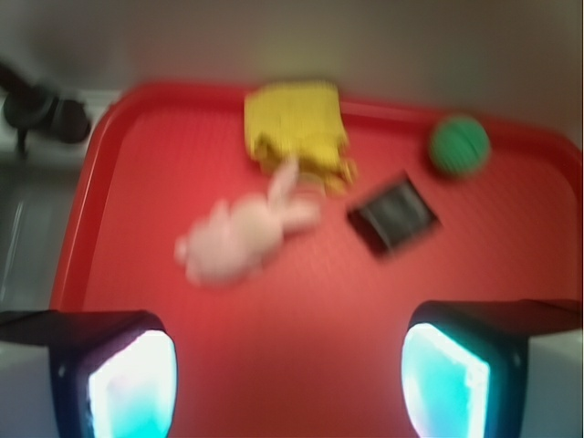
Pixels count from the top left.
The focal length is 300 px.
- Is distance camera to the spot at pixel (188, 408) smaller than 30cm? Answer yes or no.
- Yes
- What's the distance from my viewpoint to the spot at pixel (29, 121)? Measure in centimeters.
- Approximately 22.0cm.
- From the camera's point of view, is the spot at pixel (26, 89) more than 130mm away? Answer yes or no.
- Yes
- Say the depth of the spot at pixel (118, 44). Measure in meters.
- It's roughly 0.211m from the lens.
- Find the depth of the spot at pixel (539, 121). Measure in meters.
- The camera is 0.220m from the spot at pixel (539, 121).
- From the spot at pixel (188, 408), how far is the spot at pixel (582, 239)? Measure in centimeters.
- roughly 32.7cm
